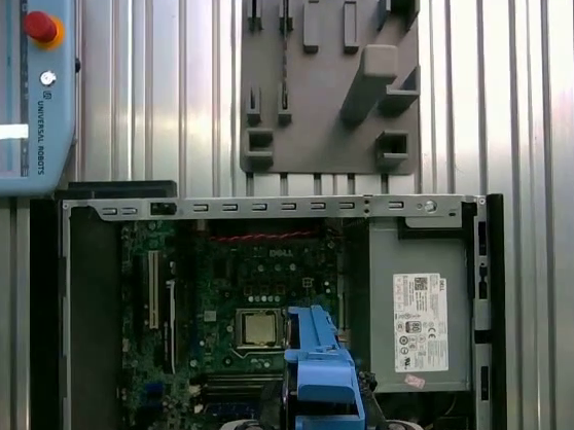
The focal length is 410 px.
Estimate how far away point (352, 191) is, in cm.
48.2
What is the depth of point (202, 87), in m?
0.477
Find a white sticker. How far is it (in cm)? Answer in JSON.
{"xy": [420, 292], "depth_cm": 32.1}
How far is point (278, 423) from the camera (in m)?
0.122
